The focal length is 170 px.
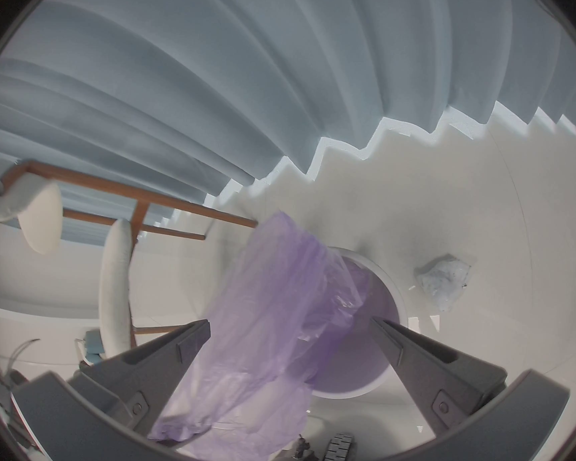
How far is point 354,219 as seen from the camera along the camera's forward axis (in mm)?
468

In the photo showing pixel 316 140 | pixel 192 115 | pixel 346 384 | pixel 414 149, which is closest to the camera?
pixel 346 384

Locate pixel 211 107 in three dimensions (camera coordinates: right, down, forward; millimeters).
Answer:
(-196, -314, 371)

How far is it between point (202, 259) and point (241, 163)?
1.681 ft

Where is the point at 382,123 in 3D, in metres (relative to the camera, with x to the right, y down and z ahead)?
(0.301, -0.347, 0.466)

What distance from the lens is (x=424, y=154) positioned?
0.39 metres

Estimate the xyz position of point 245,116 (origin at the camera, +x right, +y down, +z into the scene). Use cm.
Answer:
(-9.1, -24.7, 33.2)

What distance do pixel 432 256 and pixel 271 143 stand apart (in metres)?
0.58

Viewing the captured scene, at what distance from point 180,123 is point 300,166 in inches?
13.97

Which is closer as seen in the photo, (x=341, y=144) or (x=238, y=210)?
(x=341, y=144)

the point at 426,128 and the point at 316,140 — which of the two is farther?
the point at 316,140

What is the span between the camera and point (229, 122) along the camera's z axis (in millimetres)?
428

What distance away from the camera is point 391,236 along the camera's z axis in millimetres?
407

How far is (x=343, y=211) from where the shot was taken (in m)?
0.49

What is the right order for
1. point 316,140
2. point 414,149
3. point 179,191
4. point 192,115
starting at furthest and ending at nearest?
point 179,191
point 316,140
point 414,149
point 192,115

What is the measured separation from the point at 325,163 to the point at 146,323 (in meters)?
1.85

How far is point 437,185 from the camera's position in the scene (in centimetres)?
36.2

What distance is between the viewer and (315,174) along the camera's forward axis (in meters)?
0.57

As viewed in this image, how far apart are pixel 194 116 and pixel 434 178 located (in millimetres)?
639

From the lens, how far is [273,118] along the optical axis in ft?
1.23

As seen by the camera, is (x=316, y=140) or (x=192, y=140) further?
(x=316, y=140)

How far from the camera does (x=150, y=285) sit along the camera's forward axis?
116.0 cm

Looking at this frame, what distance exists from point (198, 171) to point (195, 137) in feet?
0.76
